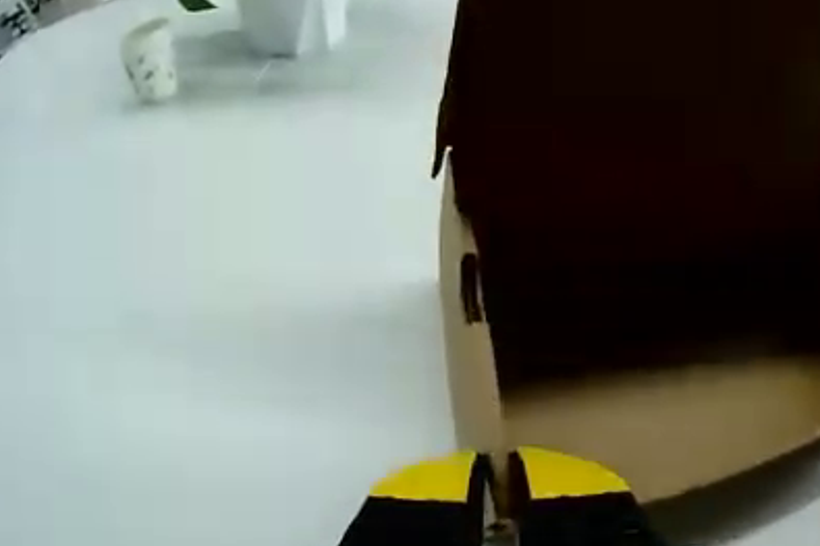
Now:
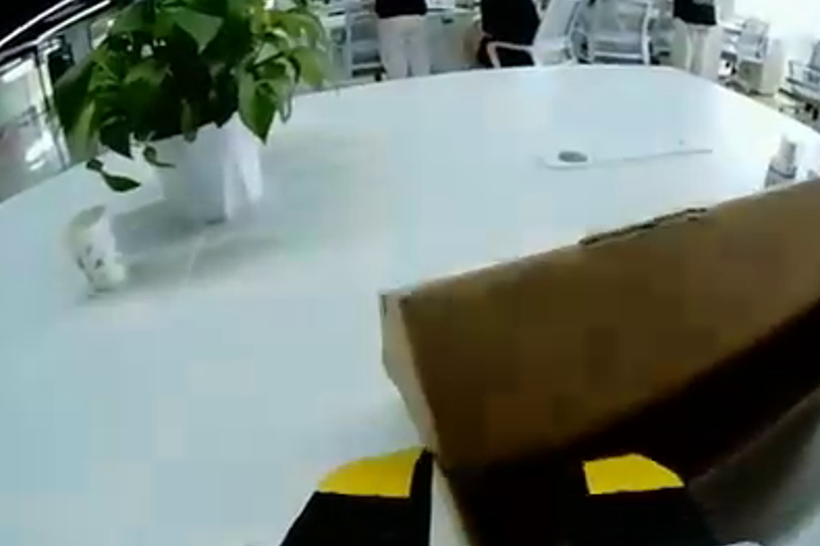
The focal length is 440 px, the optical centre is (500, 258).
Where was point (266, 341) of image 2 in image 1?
[308, 180]
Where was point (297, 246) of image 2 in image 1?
[367, 95]
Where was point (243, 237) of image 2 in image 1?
[311, 76]
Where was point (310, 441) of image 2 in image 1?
[327, 296]
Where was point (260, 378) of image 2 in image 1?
[290, 217]
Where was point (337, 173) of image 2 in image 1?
[425, 37]
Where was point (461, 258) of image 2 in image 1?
hidden
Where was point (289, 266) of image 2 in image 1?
[353, 112]
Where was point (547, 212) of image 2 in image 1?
hidden
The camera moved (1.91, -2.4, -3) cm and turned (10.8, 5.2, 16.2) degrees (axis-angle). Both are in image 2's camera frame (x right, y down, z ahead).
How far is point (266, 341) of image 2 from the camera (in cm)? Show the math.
Match in image 1: (308, 180)
Lens distortion: too large to triangulate
Estimated depth ≈ 31.5 cm
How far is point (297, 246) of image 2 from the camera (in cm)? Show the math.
Match in image 1: (367, 95)
Lens distortion: too large to triangulate
Estimated depth ≈ 42.4 cm
